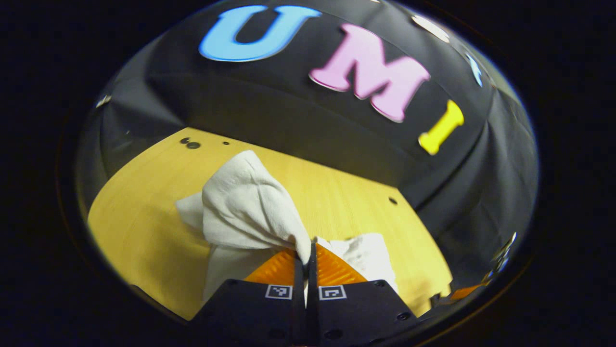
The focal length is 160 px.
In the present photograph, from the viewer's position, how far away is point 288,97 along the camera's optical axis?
1.380 ft

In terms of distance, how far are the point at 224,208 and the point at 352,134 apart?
20.83 inches

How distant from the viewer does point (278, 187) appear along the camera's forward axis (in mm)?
121

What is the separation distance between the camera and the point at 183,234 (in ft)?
0.615

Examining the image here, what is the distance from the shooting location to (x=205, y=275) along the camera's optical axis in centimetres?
14.5

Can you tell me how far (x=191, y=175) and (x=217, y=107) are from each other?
29.4 cm

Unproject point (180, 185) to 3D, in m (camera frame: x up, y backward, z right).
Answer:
(-0.026, -0.281, -0.312)

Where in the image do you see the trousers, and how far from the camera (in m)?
[245, 207], 0.112 m

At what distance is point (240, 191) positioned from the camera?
0.375 ft

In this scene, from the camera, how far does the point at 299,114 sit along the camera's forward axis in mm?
475

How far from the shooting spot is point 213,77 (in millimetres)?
327

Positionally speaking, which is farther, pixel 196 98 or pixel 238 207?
pixel 196 98

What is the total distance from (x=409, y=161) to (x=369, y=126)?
34.9 cm

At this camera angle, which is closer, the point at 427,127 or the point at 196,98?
the point at 196,98

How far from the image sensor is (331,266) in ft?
0.294

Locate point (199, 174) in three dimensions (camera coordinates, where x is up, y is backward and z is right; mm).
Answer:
(5, -343, -291)

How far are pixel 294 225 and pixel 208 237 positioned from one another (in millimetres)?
96

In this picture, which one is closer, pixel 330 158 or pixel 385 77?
pixel 385 77
